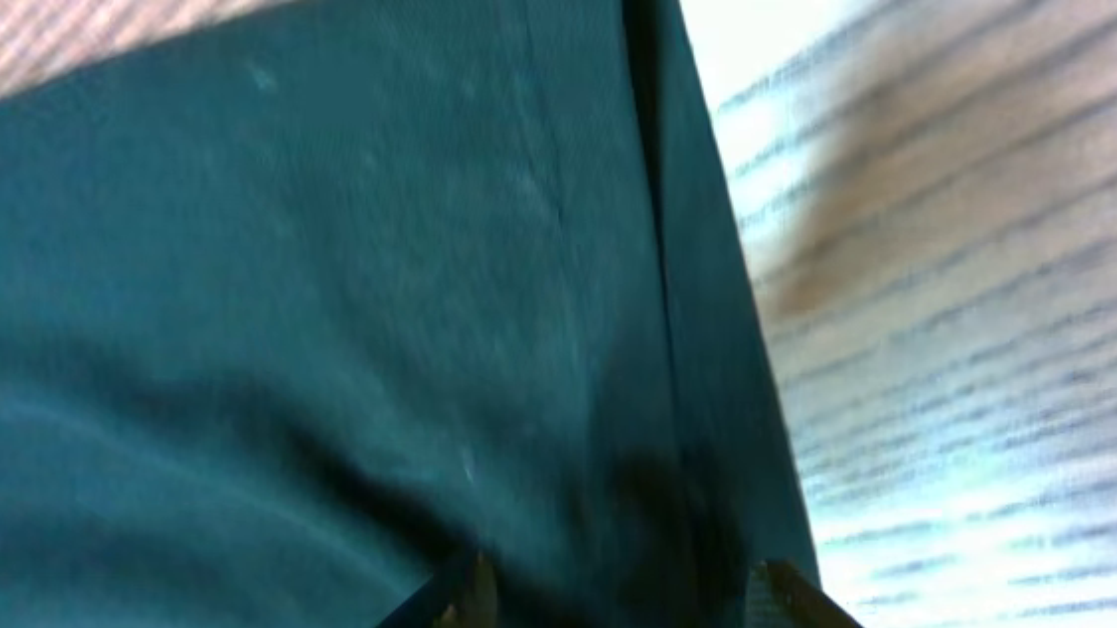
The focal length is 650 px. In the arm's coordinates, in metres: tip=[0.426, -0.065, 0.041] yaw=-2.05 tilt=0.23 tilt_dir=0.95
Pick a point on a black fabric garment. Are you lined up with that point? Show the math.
Black fabric garment: pixel (374, 334)
Going straight down, the gripper lands at: (667, 442)
Offset right in the picture ~ -0.066 m
Offset up in the picture ~ 0.018 m
Picture right, in the arm's axes = (cos(yaw), sin(yaw)) = (cos(-2.05), sin(-2.05)) = (-0.461, -0.887)
Picture up, in the arm's axes = (-sin(yaw), cos(yaw)) = (0.887, -0.461)
Move = offset right * picture right + offset up * picture up = -0.066 * (-0.461, -0.887) + 0.018 * (0.887, -0.461) = (0.046, 0.050) m
Goal = tip + move = (0.426, -0.065) + (0.046, 0.050) = (0.472, -0.015) m
Distance to move = sqrt(0.046**2 + 0.050**2) = 0.068 m
Lined up (within 0.02 m)? 0.068 >= 0.02, so no
